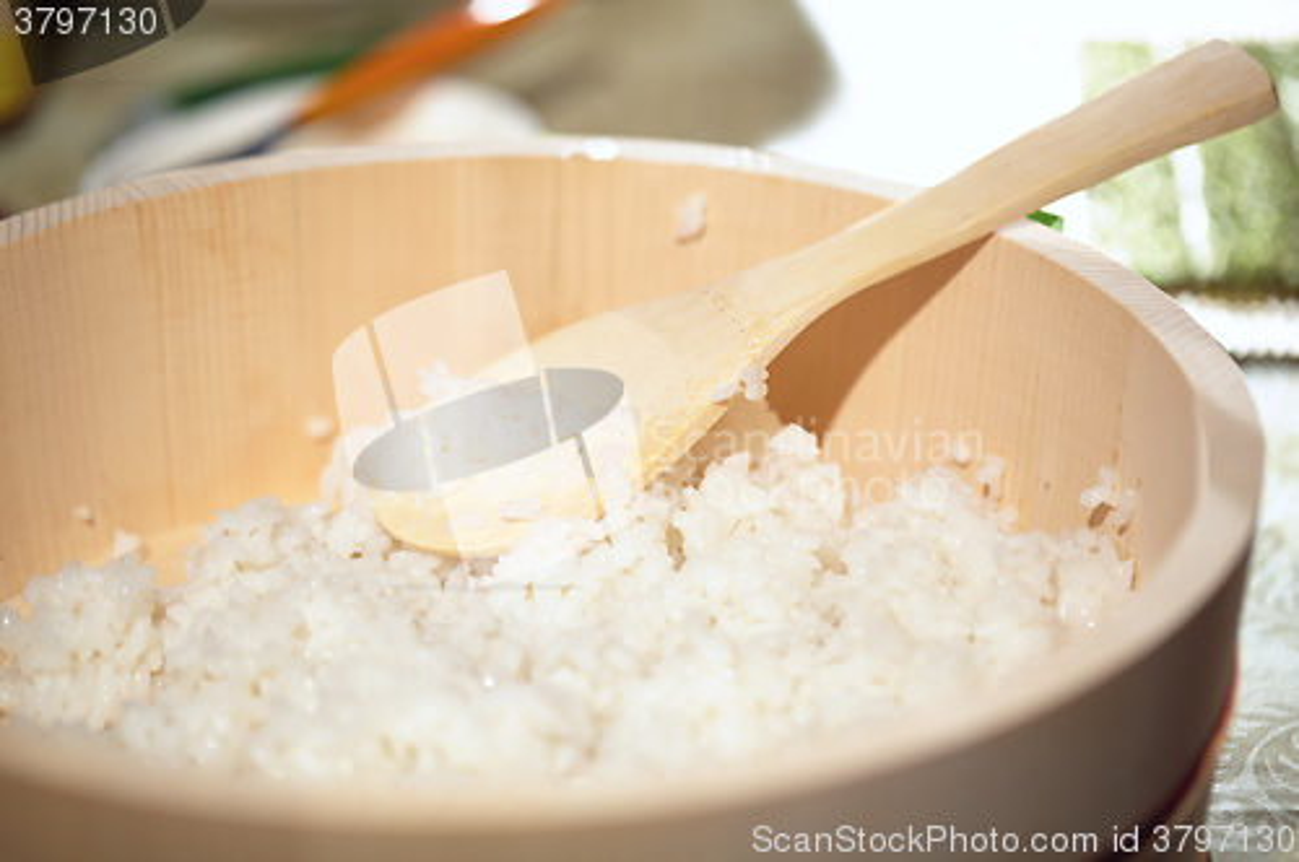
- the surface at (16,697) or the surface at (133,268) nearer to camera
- The surface at (16,697)
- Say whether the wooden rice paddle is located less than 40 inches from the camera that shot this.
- Yes
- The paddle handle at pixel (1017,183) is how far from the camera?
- Approximately 15.3 inches
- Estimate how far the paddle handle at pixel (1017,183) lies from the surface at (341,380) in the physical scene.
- Approximately 6.7 inches
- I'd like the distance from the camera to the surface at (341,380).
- Approximately 17.2 inches
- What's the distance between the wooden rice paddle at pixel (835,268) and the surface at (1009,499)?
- Approximately 2.6 inches
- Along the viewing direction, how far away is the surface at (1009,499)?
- Approximately 15.8 inches
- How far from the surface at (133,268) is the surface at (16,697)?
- Approximately 4.3 inches
